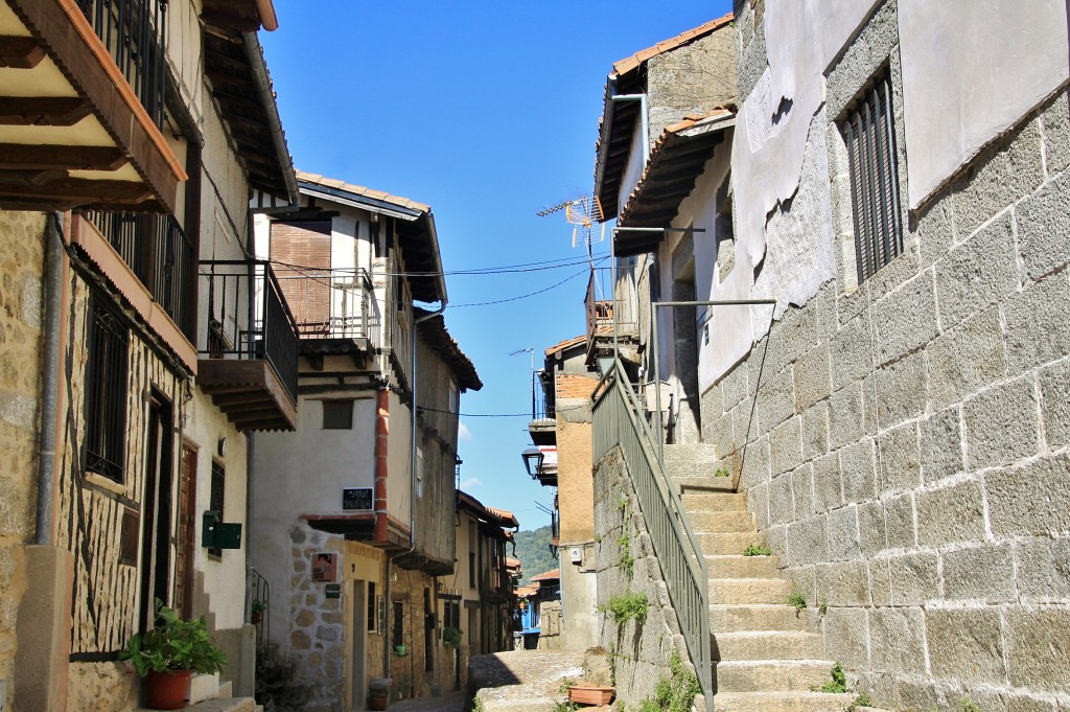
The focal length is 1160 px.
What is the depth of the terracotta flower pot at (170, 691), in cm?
857.8
